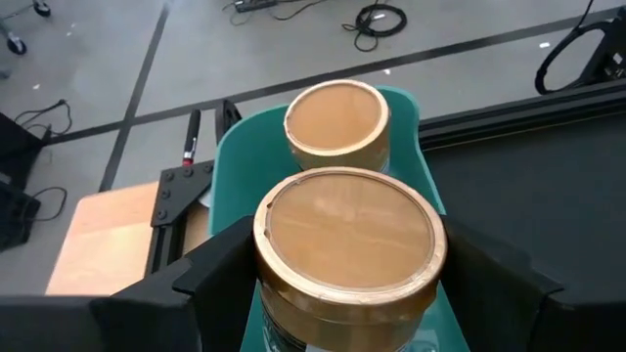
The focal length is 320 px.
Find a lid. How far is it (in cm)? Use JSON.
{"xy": [293, 313], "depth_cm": 8.1}
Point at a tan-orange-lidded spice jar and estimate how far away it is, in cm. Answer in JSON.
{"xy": [347, 235], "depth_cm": 9.2}
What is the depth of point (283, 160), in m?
0.269
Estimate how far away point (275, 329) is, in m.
0.093
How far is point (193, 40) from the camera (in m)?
2.141
